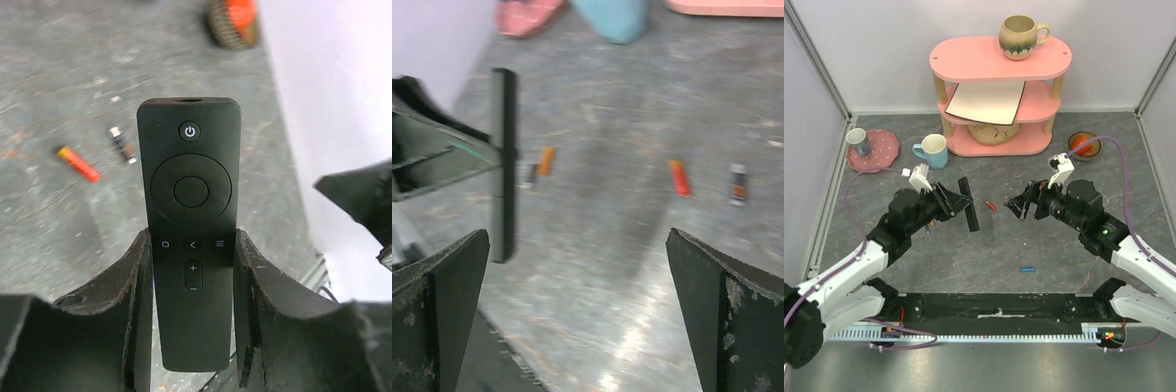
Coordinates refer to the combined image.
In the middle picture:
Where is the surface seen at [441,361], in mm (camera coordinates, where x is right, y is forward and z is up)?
(-46, 99, -52)

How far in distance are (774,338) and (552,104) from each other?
1.569 ft

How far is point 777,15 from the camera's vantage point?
0.342 metres

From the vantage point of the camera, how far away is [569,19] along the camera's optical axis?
54.8 centimetres

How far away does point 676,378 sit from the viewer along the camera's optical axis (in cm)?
29.8

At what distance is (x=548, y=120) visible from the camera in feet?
1.634

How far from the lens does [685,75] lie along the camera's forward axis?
0.393 metres

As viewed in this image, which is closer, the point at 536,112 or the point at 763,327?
the point at 763,327

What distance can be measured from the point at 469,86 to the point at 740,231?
0.587 meters

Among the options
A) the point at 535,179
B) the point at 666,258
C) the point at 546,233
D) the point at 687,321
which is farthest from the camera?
the point at 535,179

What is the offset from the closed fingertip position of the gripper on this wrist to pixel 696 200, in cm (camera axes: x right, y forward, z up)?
(12.0, 19.1, 1.4)

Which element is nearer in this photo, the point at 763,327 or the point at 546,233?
the point at 763,327

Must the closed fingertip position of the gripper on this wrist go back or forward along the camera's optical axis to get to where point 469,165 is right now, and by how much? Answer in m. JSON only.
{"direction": "forward", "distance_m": 0.085}

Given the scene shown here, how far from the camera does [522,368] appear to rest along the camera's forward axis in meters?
0.386

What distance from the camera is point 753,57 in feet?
1.167

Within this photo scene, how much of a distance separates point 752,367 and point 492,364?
0.409 meters

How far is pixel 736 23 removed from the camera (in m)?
0.379

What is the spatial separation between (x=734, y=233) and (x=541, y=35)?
1.579 ft

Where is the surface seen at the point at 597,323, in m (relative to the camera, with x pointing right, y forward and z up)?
(0.010, 0.355, -0.142)

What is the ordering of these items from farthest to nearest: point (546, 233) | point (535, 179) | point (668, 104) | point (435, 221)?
point (435, 221), point (535, 179), point (546, 233), point (668, 104)

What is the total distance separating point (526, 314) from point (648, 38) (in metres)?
0.406

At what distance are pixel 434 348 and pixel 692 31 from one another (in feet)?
1.453

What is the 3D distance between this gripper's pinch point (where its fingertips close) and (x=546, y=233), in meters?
0.288

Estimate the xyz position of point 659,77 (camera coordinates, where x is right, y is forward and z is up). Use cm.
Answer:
(9.3, 41.2, 15.2)

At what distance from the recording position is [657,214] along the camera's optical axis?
358 millimetres

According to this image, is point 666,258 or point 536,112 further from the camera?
point 536,112

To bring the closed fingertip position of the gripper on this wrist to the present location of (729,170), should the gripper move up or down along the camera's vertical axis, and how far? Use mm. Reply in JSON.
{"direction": "up", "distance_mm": 45}
